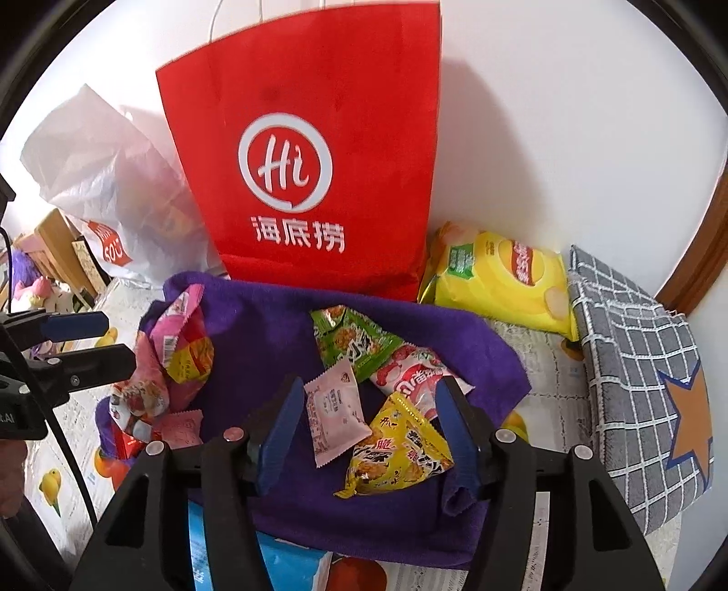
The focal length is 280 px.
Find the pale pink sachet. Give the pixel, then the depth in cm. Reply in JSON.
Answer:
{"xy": [334, 417], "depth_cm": 18.8}

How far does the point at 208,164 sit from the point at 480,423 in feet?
0.873

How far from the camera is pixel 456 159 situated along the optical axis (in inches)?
10.22

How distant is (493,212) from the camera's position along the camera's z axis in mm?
297

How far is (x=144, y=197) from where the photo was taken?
0.707ft

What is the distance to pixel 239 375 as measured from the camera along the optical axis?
0.783 ft

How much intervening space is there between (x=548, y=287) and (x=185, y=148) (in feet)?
1.266

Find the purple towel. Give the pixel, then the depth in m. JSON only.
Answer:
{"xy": [254, 328], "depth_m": 0.272}

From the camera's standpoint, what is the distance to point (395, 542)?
0.144 metres

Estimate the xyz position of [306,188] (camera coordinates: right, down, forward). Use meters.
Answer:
(-0.048, -0.092, 0.196)

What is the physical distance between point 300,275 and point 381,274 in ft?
0.274

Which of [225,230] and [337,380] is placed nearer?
[337,380]

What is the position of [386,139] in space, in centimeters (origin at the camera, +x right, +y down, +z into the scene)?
(1.0, -10.7, 15.3)

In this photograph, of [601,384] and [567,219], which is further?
[567,219]

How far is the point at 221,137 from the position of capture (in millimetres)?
171

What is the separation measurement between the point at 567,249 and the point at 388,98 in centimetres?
31.2

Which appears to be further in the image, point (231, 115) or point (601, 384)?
point (601, 384)

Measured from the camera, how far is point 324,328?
221 millimetres

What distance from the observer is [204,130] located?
0.542 ft
